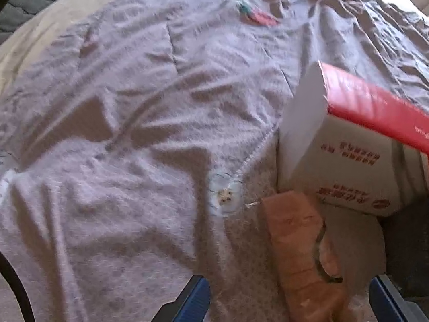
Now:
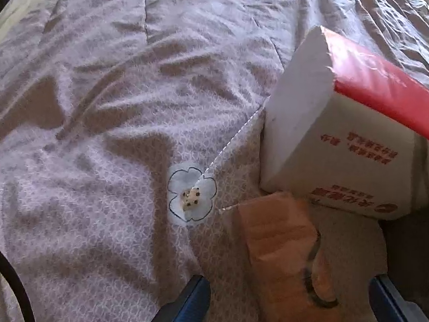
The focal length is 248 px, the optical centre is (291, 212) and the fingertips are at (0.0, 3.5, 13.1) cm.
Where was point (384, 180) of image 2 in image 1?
[374, 178]
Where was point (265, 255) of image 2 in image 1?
[283, 237]
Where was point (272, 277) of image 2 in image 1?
[288, 256]
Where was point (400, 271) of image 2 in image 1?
[396, 257]
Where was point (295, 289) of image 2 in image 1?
[307, 266]
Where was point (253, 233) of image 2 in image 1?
[273, 220]
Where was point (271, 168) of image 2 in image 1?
[285, 173]
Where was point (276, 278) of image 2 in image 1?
[292, 257]
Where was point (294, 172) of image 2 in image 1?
[303, 175]
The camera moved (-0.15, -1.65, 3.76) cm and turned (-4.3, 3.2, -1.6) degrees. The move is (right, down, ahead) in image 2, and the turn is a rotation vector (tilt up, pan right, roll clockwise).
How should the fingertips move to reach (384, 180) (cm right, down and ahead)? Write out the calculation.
Match in image 1: (374, 178)
Lens distortion: small
With the camera's turn undone = (374, 178) rotated by (4.3, -3.2, 1.6) degrees = (361, 162)
Shift in x = 361 - 384 = -23 px
Pixels from centre = 361 - 291 = 70 px
Depth = (focal length * move right - pixels from centre * move ahead) / shift = (248 * (-0.15) - 70 * 3.76) / (-23) = (-37.2 - 263.2) / (-23) = -300.4 / (-23) = 13.1 cm
Right of the camera: about 5.2 cm
Down from the camera: about -1.8 cm
From the fingertips = (right, down, depth) - fingertips = (5.2, -1.8, 13.1) - (0.0, 3.5, 13.1) = (5.2, -5.3, 0.0) cm
Between the fingers? no
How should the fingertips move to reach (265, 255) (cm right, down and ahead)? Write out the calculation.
Match in image 1: (283, 237)
Lens distortion: small
With the camera's turn undone = (283, 237) rotated by (4.3, -3.2, 1.6) degrees = (269, 218)
Shift in y = 218 - 255 = -37 px
Pixels from centre = 218 - 212 = 6 px
Depth = (focal length * move down - pixels from centre * move ahead) / shift = (248 * (-1.65) - 6 * 3.76) / (-37) = (-409.2 - 22.56) / (-37) = -431.76 / (-37) = 11.7 cm
Right of the camera = (x - centre x) * depth / focal length = (265 - 291) * 11.7 / 248 = -1.2 cm
Down from the camera = (y - centre y) * depth / focal length = (255 - 212) * 11.7 / 248 = 2.0 cm
From the fingertips = (right, down, depth) - fingertips = (-1.2, 2.0, 11.7) - (0.0, 3.5, 13.1) = (-1.2, -1.5, -1.4) cm
Between the fingers? maybe
